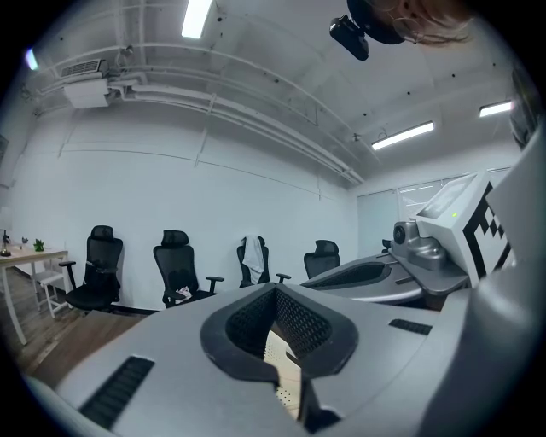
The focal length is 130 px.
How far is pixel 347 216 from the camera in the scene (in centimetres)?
330.6

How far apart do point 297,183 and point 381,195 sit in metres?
2.271

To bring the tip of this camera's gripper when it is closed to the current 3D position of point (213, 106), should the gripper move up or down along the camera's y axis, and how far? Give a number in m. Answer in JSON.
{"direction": "up", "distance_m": 1.592}

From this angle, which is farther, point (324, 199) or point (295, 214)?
point (324, 199)

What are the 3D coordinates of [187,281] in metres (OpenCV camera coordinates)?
(-0.986, 0.702, 1.250)

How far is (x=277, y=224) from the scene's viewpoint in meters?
2.132

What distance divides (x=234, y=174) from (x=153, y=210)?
1220mm

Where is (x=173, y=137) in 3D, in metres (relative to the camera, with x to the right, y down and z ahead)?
(-1.457, -1.222, 1.423)

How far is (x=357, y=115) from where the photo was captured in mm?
2051

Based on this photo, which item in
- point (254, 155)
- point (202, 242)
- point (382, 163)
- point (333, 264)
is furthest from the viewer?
point (382, 163)

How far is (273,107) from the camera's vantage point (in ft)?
6.604

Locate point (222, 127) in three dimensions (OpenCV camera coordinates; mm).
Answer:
(-851, -1576, 1818)

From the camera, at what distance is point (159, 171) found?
1.328m

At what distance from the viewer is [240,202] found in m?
1.866

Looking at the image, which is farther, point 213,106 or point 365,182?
point 365,182

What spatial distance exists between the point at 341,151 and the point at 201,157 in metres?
3.380

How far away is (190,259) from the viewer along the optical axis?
1.404 meters

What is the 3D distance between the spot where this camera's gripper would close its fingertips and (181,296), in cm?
116.9

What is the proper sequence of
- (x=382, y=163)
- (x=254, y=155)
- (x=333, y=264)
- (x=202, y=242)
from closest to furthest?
(x=333, y=264) → (x=202, y=242) → (x=254, y=155) → (x=382, y=163)

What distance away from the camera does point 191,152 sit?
5.116 feet

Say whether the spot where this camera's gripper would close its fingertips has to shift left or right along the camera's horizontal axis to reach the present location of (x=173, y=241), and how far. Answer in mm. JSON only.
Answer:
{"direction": "left", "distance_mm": 1148}

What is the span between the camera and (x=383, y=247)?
2486 mm

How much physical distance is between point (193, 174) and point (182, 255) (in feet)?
3.554

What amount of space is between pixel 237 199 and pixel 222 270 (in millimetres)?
1032

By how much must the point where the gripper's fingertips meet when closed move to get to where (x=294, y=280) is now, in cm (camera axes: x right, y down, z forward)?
(38.4, 100.8, 203.5)

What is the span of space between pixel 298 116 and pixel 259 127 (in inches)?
43.43
